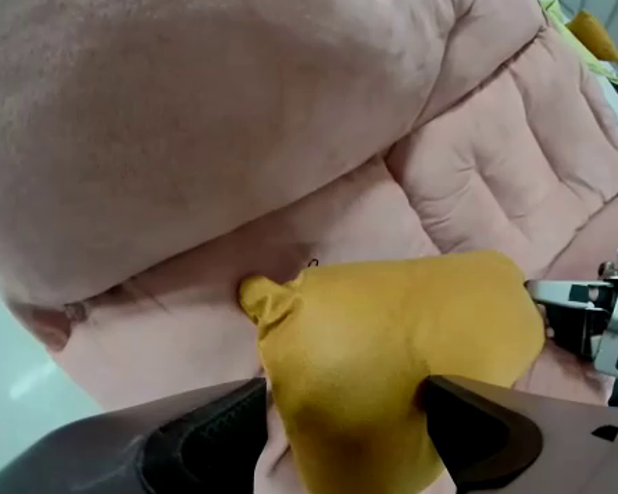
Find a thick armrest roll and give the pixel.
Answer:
[174, 106]

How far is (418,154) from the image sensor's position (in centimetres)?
26.4

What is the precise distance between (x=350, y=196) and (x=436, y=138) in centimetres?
18.7

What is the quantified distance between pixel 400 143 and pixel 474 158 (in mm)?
130

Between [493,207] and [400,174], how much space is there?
0.188 m

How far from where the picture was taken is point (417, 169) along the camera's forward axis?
0.269 m

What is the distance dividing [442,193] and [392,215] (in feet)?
0.363

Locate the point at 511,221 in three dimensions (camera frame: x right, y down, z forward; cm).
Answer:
(35.4, -6.0, 27.2)

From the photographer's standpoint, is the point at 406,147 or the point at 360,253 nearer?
the point at 360,253

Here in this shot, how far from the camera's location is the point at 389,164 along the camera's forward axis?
276mm

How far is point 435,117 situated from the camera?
256mm

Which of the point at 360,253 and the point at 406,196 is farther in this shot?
the point at 406,196

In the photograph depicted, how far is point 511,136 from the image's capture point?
23.3cm

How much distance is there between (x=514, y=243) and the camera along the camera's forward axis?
26.1 centimetres

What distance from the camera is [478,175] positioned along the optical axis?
10.94 inches

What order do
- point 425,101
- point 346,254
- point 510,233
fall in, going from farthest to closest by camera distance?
point 510,233 > point 425,101 > point 346,254

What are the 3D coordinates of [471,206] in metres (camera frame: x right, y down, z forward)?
(0.257, -0.075, 0.278)

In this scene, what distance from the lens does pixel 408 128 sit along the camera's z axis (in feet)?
0.799
